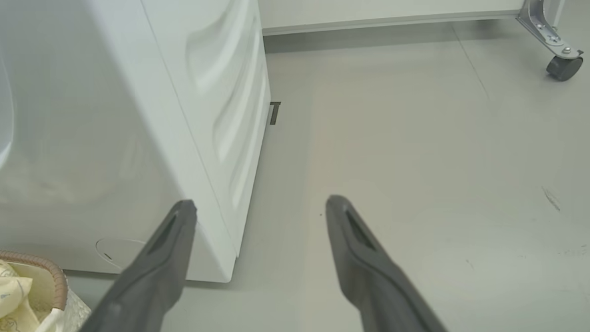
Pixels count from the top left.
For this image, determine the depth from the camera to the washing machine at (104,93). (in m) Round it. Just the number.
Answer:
0.21
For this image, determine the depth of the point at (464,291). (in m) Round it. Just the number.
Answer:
0.43
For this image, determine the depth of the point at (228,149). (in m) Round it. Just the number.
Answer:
0.40
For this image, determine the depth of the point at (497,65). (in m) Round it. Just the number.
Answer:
0.76
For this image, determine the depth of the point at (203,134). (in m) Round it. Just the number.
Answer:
0.32
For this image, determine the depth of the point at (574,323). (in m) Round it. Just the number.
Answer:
0.40
